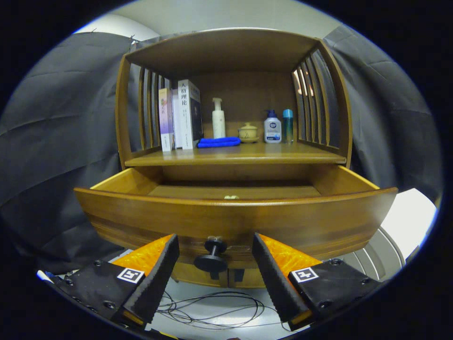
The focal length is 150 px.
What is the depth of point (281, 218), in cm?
14.1
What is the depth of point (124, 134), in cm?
32.3
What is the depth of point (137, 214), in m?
0.170
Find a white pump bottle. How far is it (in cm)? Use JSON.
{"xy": [218, 119], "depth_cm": 49.6}
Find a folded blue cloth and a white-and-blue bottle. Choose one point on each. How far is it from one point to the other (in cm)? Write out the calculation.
Folded blue cloth: pixel (218, 141), depth: about 46.3 cm
White-and-blue bottle: pixel (272, 126), depth: about 48.7 cm
Gap in the image plane: about 20.1 cm
Depth gap = 48.7 - 46.3 = 2.4 cm
Straight-line distance = sqrt(gap in the image plane^2 + depth gap^2) = sqrt(20.1^2 + 2.4^2) = 20.2 cm
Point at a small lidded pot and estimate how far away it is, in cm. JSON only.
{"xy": [248, 132], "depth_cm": 50.6}
